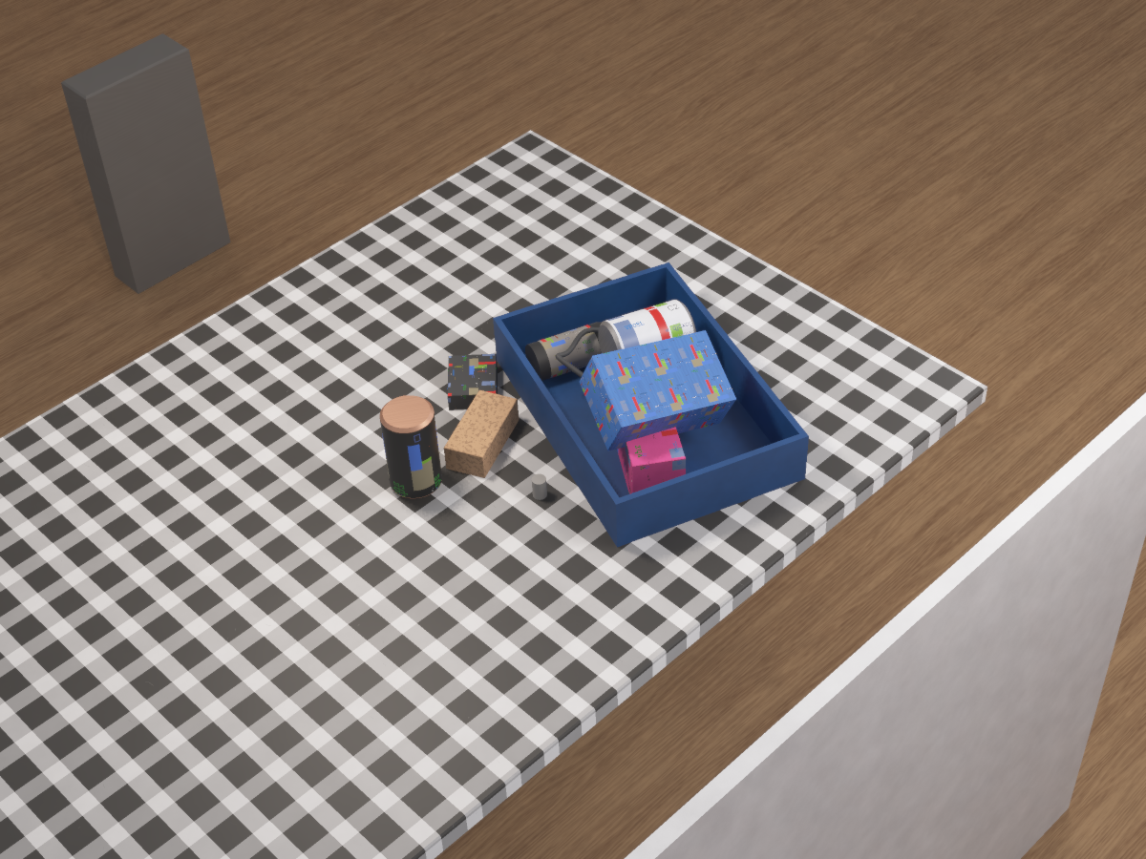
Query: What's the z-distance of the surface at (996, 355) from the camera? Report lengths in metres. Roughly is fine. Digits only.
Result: 3.4
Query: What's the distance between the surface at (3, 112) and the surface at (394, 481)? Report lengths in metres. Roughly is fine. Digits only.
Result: 2.4
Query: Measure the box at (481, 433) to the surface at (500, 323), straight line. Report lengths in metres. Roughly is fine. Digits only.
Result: 0.2
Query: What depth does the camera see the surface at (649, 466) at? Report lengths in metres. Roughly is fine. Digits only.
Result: 2.1
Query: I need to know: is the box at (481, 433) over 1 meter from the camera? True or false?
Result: true
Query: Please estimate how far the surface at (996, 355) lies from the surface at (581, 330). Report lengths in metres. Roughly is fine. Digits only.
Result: 1.4
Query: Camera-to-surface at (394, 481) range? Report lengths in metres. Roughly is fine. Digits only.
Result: 2.2
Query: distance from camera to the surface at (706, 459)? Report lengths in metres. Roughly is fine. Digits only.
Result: 2.2
